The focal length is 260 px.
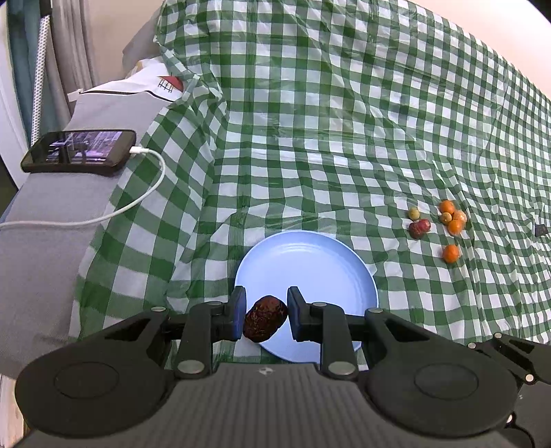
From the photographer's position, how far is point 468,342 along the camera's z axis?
0.30 m

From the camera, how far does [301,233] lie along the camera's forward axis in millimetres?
391

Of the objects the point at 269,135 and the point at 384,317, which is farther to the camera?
the point at 269,135

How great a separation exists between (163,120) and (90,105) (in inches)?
5.50

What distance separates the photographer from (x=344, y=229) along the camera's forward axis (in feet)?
1.42

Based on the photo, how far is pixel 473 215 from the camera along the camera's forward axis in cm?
50.2

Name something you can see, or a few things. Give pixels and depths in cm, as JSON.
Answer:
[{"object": "dark brown wrinkled date", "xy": [264, 319], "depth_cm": 13.6}, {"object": "light blue plate", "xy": [310, 265], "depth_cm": 37.5}, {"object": "phone", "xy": [79, 151], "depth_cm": 23.9}]

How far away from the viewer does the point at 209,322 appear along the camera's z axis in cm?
8.6

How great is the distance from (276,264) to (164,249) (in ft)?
0.52

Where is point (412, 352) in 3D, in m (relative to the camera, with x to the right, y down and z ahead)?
(0.043, 0.036, 0.060)

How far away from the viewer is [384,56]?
49.2 cm

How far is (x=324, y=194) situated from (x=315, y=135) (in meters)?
0.19

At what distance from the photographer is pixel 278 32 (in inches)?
18.51

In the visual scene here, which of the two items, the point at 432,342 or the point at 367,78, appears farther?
the point at 367,78

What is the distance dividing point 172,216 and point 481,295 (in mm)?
571

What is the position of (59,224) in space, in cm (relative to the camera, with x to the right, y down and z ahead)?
(-19.9, -0.5, 18.6)

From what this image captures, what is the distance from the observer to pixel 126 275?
0.741ft

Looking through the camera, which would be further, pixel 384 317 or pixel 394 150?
pixel 394 150
